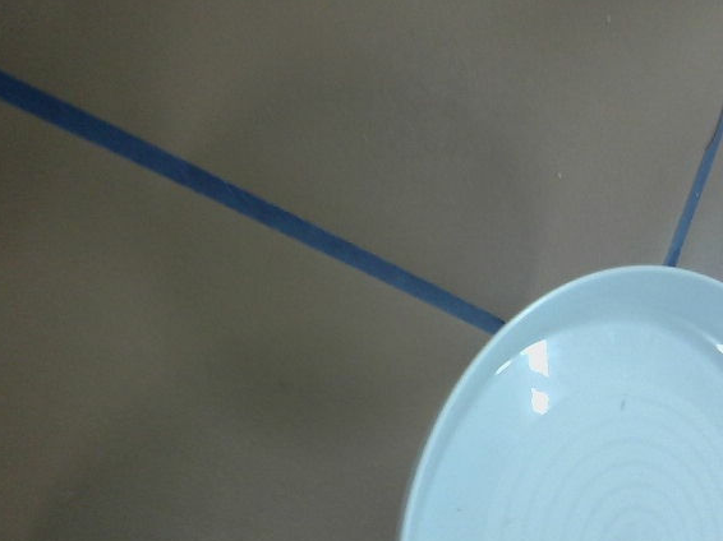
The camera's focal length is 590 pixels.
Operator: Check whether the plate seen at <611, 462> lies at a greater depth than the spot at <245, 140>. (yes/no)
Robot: no
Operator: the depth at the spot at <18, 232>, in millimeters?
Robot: about 215 mm
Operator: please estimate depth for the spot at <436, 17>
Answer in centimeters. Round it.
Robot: about 28 cm
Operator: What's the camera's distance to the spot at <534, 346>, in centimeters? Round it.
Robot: about 19 cm
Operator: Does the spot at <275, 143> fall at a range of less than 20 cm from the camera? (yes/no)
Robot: no
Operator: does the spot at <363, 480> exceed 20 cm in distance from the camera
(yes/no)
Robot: yes
